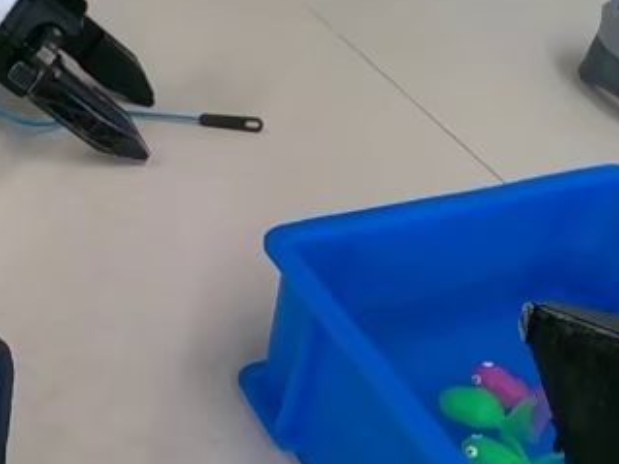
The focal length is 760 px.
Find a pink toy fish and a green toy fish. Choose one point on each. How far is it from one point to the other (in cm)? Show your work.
Pink toy fish: at (489, 375), depth ≈ 30.3 cm
Green toy fish: at (472, 408), depth ≈ 29.1 cm
Gap across the image ≈ 1.6 cm
Depth gap = 30.3 - 29.1 = 1.2 cm
Distance = √(gap across the image² + depth gap²) = √(1.6² + 1.2²) = 2.0 cm
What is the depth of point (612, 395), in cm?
8.0
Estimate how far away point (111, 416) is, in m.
0.297
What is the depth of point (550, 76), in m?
0.592
